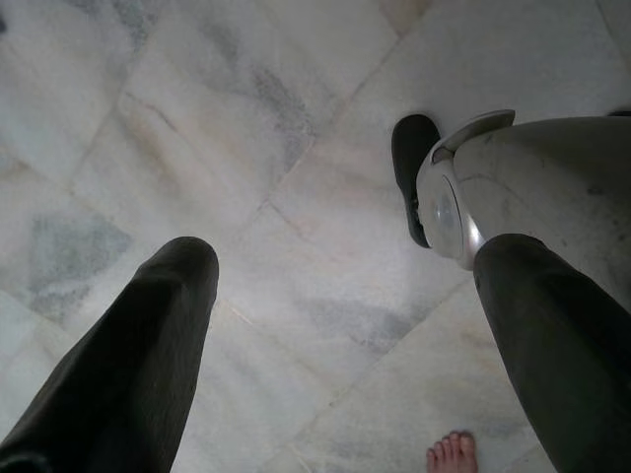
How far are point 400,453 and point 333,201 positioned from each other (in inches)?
18.45

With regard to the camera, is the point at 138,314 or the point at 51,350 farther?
the point at 51,350

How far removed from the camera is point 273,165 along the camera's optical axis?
1.946ft

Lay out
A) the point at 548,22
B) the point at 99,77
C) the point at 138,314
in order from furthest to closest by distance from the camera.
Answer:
the point at 99,77
the point at 548,22
the point at 138,314

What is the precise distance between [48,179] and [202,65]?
0.318 m

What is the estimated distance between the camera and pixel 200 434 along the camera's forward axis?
0.747 m

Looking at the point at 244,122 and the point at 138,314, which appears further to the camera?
the point at 244,122

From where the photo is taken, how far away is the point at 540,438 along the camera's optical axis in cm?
7.7

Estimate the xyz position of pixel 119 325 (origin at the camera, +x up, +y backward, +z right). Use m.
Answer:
(-0.014, -0.065, -0.032)

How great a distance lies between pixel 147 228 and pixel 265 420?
1.302 feet

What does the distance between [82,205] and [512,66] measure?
2.201 feet

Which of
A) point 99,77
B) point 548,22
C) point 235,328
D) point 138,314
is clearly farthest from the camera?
point 235,328

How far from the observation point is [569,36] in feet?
1.673

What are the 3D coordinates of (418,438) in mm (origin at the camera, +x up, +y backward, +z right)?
(-353, -697, 175)

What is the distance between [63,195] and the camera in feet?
2.117

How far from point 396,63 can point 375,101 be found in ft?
0.181

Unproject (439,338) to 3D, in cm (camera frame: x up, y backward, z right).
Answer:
(-16.5, -64.2, 19.4)

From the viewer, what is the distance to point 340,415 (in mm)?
701

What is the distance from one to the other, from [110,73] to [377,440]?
735 millimetres

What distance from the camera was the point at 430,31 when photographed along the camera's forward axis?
1.720 ft

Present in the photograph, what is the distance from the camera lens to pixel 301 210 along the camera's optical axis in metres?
0.609

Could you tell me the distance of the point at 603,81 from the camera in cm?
51.7

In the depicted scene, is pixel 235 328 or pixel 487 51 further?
pixel 235 328
